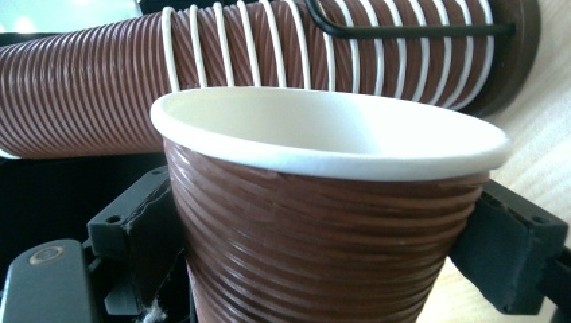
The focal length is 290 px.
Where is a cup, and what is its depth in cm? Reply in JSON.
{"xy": [327, 179], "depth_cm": 5.1}
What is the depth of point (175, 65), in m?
0.146
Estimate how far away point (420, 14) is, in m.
0.162
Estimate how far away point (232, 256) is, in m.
0.063
